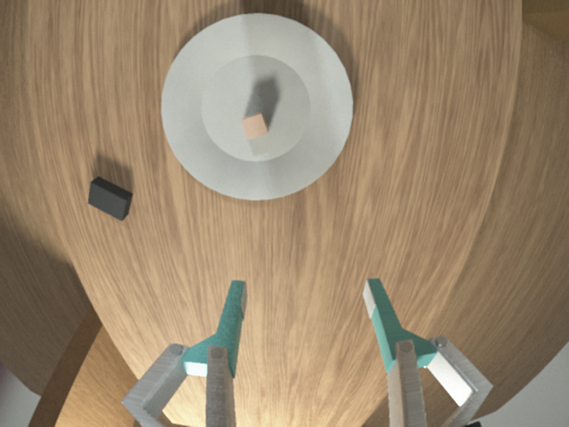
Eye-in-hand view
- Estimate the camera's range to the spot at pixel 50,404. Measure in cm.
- 68.7 centimetres
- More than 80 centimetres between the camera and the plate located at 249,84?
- Nope
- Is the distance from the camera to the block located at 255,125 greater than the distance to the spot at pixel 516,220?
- Nope
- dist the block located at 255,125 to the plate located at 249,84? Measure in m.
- 0.055 metres
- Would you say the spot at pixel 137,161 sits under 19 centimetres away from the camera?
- Nope
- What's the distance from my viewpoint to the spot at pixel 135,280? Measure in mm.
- 460 millimetres
